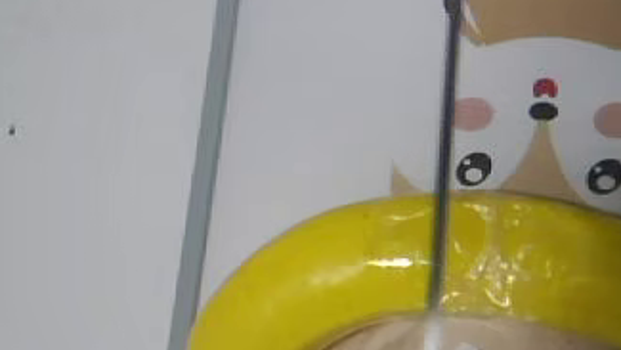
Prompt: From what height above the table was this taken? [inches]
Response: 10.4 inches

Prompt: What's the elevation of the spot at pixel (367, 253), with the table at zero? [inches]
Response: 0.9 inches

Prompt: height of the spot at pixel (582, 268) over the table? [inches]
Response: 0.7 inches

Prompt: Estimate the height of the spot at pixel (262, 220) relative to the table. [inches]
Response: 0.0 inches

